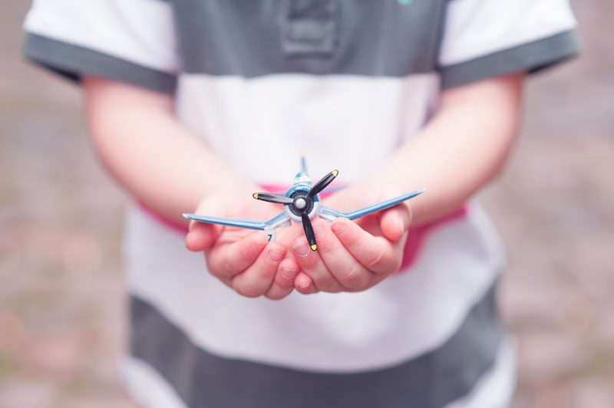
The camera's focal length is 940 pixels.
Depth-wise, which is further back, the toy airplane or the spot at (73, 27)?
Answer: The spot at (73, 27) sits farther back.
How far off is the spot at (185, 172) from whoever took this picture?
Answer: It's roughly 521 mm from the lens.
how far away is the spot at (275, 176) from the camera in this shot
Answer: It's about 543 mm away.
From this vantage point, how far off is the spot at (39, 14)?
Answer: 533 mm or so.
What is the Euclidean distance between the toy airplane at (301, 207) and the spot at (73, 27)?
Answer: That's roughly 188 mm.
